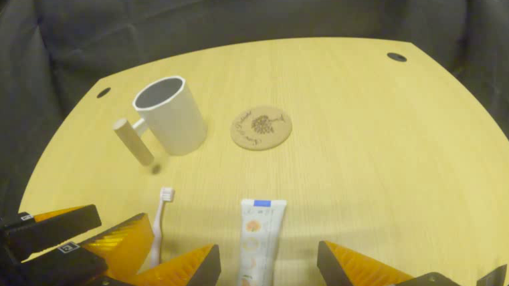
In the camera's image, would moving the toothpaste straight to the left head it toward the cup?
Yes.
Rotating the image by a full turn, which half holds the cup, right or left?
Left.
